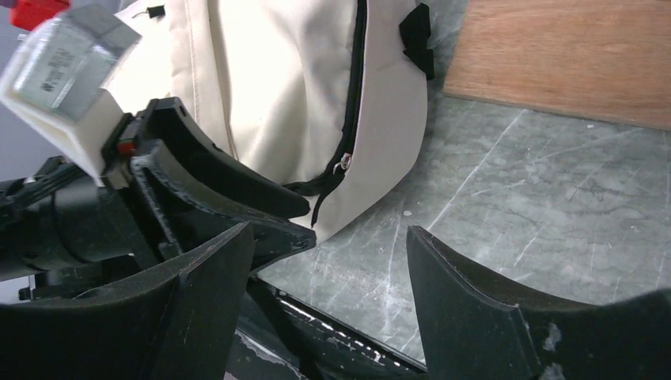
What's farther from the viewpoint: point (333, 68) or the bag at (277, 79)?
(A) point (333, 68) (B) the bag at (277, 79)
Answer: B
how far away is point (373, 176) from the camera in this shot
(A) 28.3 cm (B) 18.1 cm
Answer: A
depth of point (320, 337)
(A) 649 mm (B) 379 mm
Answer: B
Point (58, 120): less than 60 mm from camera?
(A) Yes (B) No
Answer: B
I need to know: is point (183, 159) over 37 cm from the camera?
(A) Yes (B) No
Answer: B
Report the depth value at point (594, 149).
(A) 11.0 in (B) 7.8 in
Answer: A
